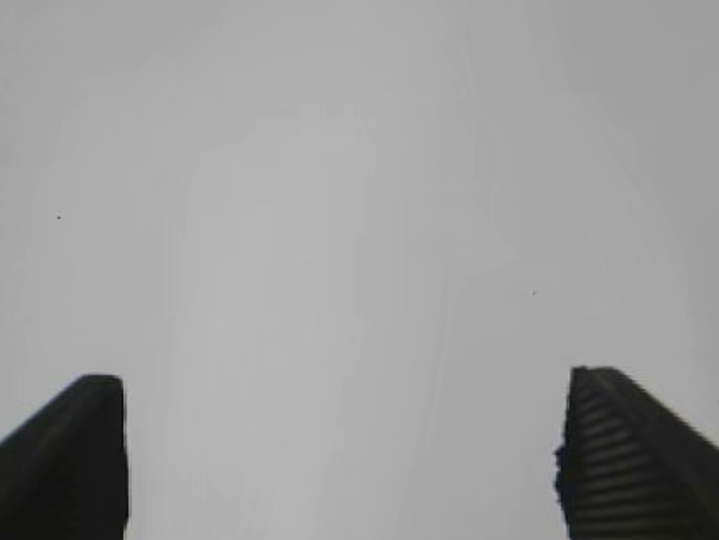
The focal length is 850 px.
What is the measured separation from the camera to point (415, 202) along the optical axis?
1.455 feet

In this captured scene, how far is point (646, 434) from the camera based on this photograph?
0.097 m

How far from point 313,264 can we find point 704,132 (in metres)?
0.235

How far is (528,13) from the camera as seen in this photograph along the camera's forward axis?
1.752ft

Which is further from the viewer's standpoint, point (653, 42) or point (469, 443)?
point (653, 42)

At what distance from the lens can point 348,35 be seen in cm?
51.8

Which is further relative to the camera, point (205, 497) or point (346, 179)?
point (346, 179)

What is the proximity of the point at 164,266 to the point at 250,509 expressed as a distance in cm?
13.0

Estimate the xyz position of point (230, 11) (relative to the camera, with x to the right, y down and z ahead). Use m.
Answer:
(-0.080, -0.161, 0.528)

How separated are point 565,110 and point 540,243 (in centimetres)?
9.9

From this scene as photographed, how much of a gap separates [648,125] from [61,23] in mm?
352

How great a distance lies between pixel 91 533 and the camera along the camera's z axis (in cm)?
10.5

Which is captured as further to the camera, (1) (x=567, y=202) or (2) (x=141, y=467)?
(1) (x=567, y=202)

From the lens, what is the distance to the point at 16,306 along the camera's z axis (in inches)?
15.77

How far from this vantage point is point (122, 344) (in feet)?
1.281

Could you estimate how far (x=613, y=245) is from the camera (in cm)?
43.0

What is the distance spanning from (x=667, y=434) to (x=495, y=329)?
0.305 metres

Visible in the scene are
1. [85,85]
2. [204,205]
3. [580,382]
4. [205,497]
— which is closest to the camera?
[580,382]

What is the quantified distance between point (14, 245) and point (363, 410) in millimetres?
193

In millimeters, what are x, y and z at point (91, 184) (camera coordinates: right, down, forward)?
(-140, -45, 446)

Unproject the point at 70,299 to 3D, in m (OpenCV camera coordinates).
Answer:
(-0.137, 0.014, 0.404)

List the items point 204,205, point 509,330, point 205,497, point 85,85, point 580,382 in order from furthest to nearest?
point 85,85
point 204,205
point 509,330
point 205,497
point 580,382

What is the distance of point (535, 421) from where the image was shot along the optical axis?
0.373 meters
